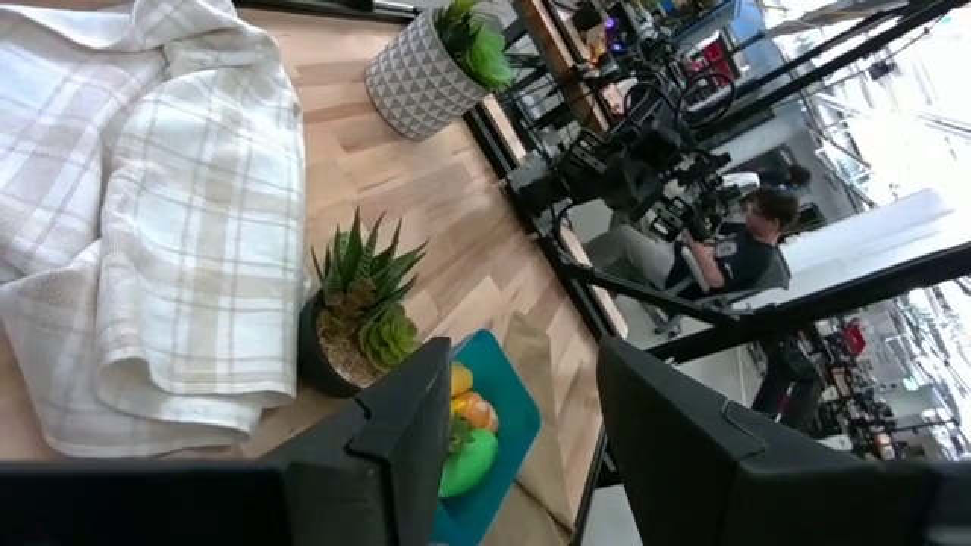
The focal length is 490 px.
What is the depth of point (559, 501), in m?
0.605
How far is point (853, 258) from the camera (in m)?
4.289
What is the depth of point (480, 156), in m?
0.842
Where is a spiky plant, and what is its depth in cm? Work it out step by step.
Position in the image: (361, 275)
Opposite edges: (334, 239), (389, 305)
Size in pixels = √((389 − 334)² + (305 − 239)²) = 86 px
Actual size ≈ 6.6 cm
Depth = focal length × actual size / size in pixels = 490 × 6.6 / 86 = 37.6 cm
